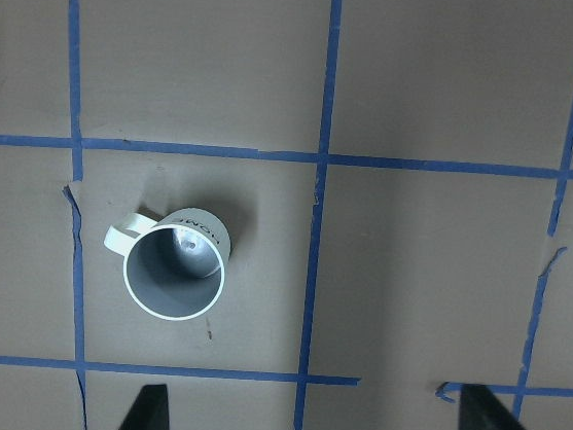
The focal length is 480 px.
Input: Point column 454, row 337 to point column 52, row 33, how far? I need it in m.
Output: 0.501
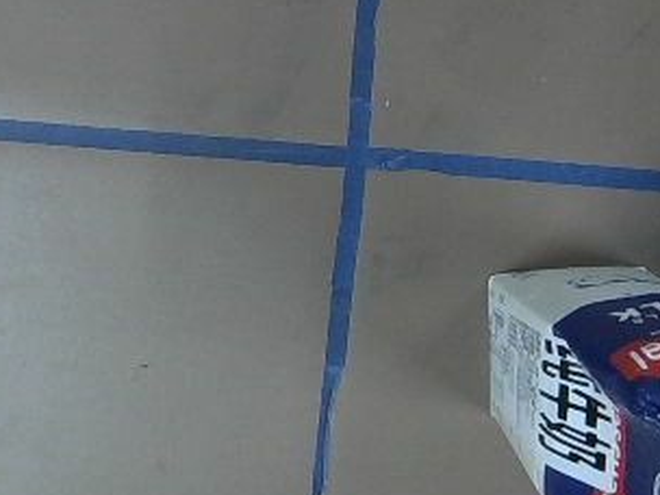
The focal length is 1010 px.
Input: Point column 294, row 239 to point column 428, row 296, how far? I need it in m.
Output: 0.070
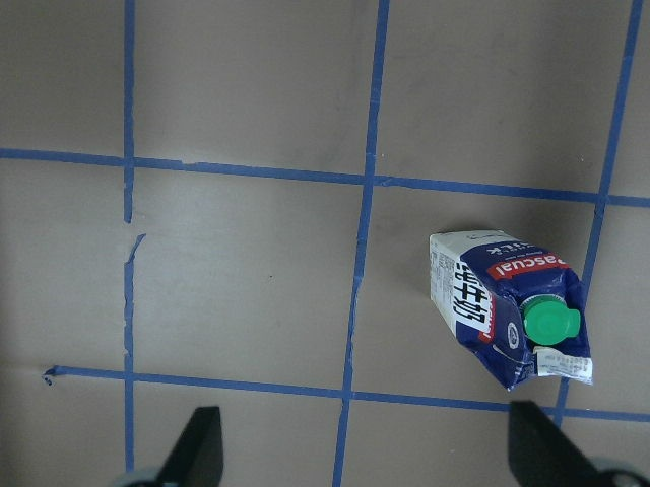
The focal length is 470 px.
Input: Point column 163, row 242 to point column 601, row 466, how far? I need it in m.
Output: 0.550
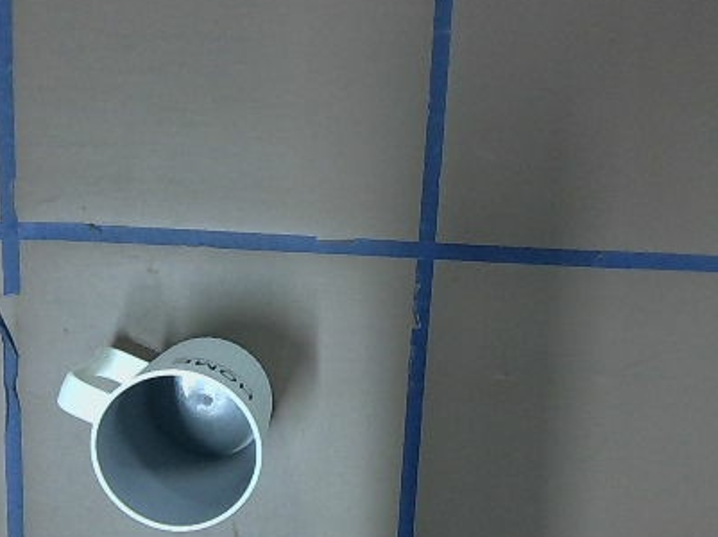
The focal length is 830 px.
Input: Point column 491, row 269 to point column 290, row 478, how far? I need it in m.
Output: 0.175
